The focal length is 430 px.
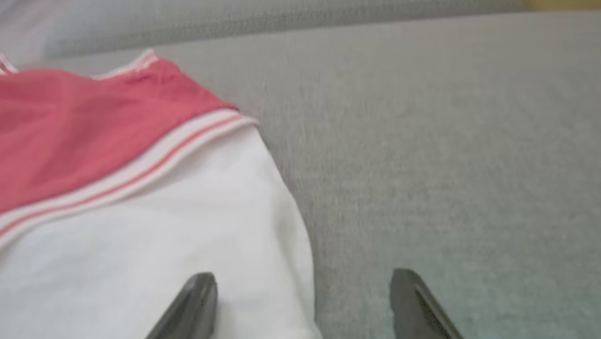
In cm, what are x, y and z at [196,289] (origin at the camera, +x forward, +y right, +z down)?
(9.6, -2.4, 2.7)

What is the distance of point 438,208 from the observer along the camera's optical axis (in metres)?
0.147

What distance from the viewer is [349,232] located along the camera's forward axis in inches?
5.52

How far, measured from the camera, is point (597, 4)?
18.19 inches

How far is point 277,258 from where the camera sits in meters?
0.114

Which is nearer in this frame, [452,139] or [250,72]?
[452,139]

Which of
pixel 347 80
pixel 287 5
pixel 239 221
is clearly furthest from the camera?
pixel 287 5

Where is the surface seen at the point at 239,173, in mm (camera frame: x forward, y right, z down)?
(157, -22, 1)

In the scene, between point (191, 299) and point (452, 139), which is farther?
point (452, 139)

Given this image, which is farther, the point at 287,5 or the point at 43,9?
the point at 43,9

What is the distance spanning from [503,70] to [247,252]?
17.8 cm

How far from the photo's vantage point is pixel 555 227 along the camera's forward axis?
0.137 metres

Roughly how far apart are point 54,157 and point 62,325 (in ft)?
0.271

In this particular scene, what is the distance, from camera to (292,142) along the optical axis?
18.4 centimetres

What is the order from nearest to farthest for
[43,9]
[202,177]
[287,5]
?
1. [202,177]
2. [287,5]
3. [43,9]

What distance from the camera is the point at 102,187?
0.156 m

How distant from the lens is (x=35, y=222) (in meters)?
0.131

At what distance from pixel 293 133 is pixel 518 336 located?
0.118 meters

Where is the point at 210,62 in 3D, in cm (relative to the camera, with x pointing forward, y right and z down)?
(27.1, -5.3, -6.2)

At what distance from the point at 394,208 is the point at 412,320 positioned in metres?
0.066

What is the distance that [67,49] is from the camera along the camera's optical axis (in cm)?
49.7

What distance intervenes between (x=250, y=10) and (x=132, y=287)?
41.9 cm

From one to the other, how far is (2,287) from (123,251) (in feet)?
0.112
